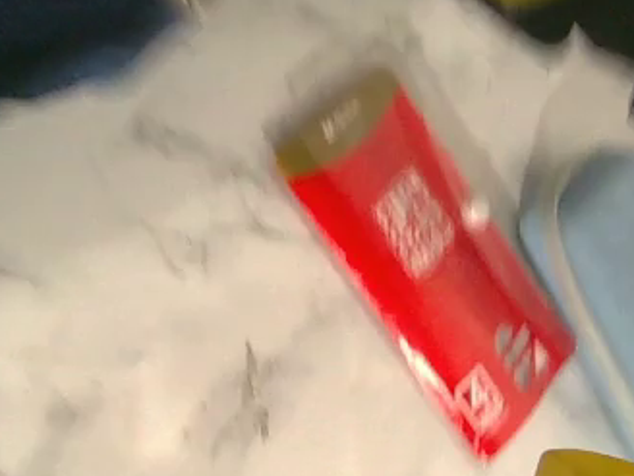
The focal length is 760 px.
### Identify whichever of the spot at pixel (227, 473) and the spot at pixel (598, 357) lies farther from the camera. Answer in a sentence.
The spot at pixel (598, 357) is farther.

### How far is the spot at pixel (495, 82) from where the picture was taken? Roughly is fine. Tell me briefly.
Close to 382 millimeters.

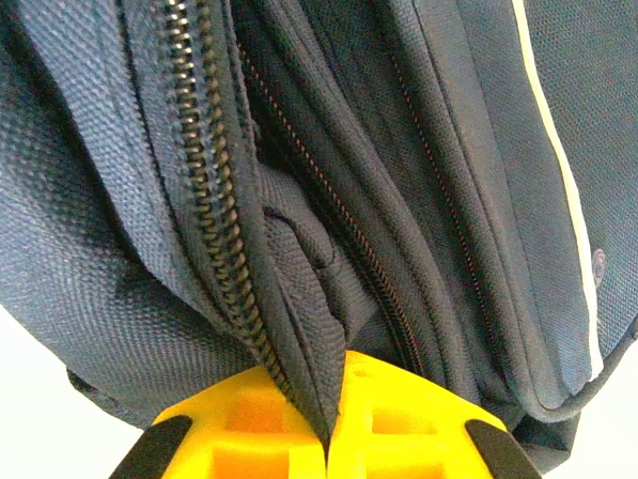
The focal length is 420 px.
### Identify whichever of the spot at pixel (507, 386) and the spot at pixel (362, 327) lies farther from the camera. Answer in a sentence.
The spot at pixel (507, 386) is farther.

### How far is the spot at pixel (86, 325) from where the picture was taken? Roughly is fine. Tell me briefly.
Close to 71 millimeters.

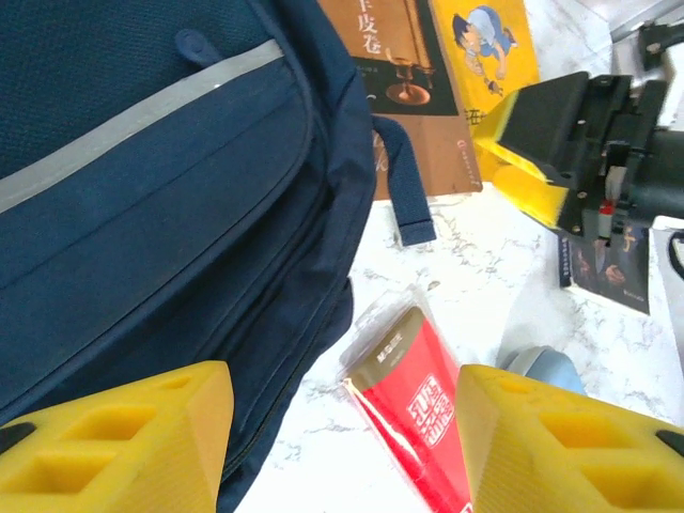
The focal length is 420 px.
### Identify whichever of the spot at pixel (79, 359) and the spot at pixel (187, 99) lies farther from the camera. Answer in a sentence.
The spot at pixel (187, 99) is farther.

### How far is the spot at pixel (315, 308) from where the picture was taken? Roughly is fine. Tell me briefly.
Close to 167 millimeters.

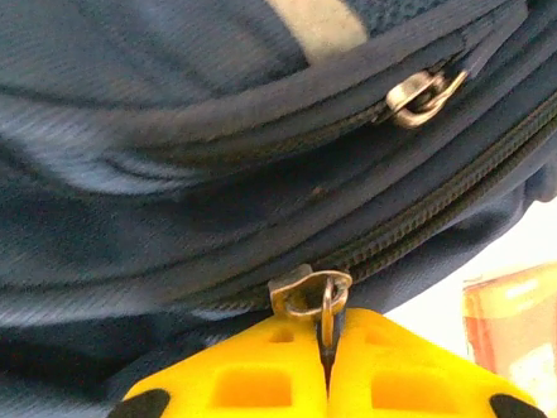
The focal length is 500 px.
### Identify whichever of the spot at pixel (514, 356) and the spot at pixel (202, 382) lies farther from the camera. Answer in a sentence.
The spot at pixel (514, 356) is farther.

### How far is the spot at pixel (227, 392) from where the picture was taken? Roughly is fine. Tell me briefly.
Close to 73 millimeters.

